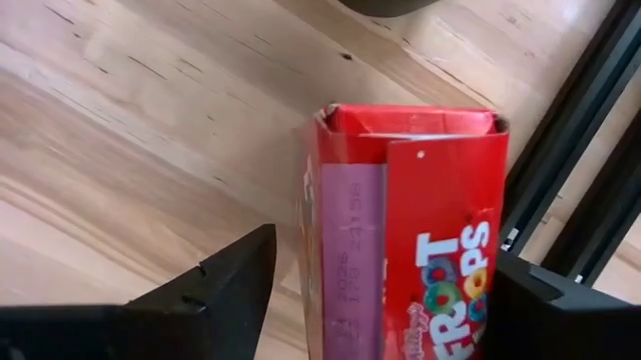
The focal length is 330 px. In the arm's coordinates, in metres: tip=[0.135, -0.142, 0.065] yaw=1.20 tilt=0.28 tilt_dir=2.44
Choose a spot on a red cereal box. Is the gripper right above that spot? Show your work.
Red cereal box: at (402, 193)
Where the gripper would land: (359, 236)
Gap right in the image ≈ -0.002 m
Gap up in the image ≈ 0.021 m
Image right, in the arm's axes = (cos(yaw), sin(yaw)) = (cos(1.20), sin(1.20)) = (0.362, 0.932)
Image up, in the arm's axes = (-sin(yaw), cos(yaw)) = (-0.932, 0.362)
Move = gap right × image right + gap up × image up = -0.002 × (0.362, 0.932) + 0.021 × (-0.932, 0.362) = (-0.020, 0.006) m
Goal = tip + move = (0.135, -0.142) + (-0.020, 0.006) = (0.115, -0.136) m
Length of the move = √((-0.020)² + 0.006²) = 0.021 m
Lined up (within 0.02 m)? 0.021 ≥ 0.02, so no
